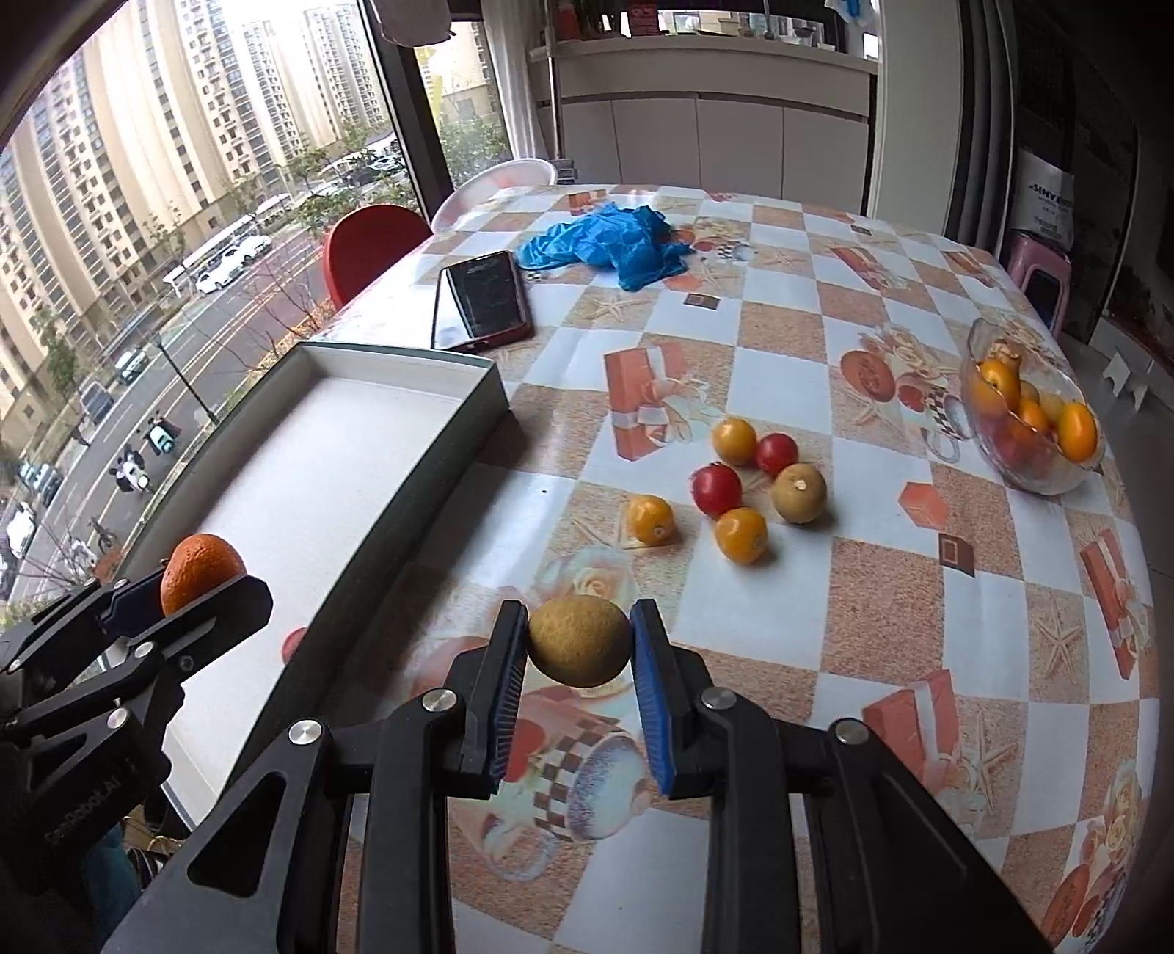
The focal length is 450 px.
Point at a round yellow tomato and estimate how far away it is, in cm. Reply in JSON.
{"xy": [739, 531], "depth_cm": 17.3}
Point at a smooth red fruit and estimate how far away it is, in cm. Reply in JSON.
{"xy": [715, 488], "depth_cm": 18.9}
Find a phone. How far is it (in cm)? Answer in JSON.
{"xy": [478, 310], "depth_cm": 32.9}
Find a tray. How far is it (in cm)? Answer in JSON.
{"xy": [336, 461], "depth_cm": 25.7}
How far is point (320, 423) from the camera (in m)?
0.285
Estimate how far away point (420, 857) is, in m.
0.043
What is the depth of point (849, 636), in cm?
15.6
